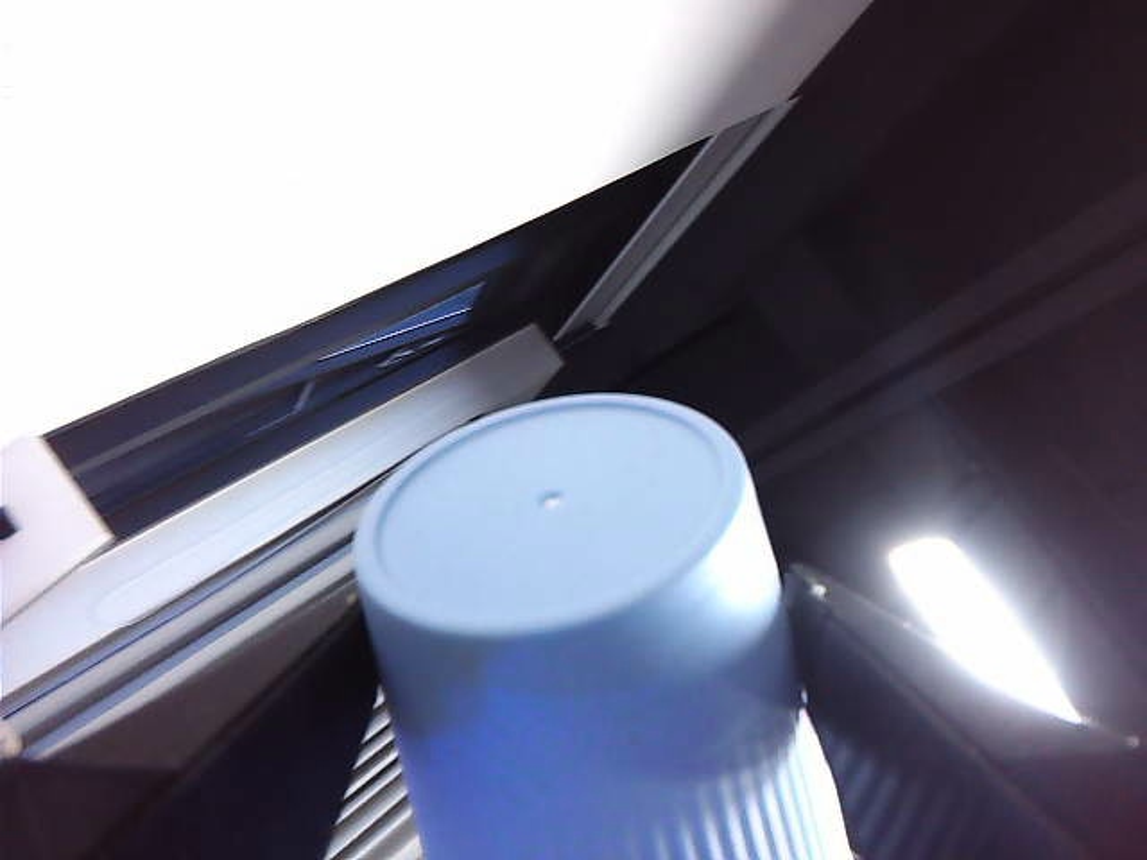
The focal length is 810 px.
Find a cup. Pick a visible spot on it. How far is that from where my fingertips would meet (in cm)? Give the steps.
Where the fingertips would meet: pixel (586, 595), depth ≈ 13.3 cm
Cup: pixel (574, 592), depth ≈ 9.5 cm
Forward = object depth - fingertip depth = 9.5 - 13.3 = -3.8 cm
Right of the fingertips ≈ -0.1 cm
Down from the fingertips ≈ -0.8 cm
Total distance = sqrt(forward^2 + right^2 + down^2) = sqrt((-3.8)^2 + (-0.1)^2 + (-0.8)^2) = 3.9 cm
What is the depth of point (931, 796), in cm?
8.6
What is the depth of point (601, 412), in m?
0.124
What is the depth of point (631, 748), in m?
0.095
